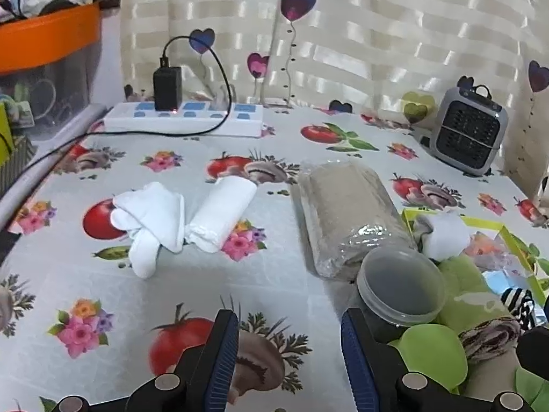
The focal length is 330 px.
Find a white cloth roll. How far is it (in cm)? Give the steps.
Position in the image: (232, 193)
Opposite edges: (204, 201), (237, 222)
Size in pixels = √((237 − 204)² + (222 − 201)²) = 39 px
Real size ≈ 4.0 cm
Depth = focal length × real size ÷ size in pixels = 330 × 4.0 ÷ 39 = 33.8 cm
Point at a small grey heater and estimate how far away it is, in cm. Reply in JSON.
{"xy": [465, 130], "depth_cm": 46.7}
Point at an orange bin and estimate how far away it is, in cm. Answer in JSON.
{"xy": [41, 40], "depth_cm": 31.6}
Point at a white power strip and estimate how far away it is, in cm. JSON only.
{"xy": [194, 115], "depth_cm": 46.7}
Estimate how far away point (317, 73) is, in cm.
54.0
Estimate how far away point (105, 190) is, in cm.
34.9
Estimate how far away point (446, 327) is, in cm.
19.8
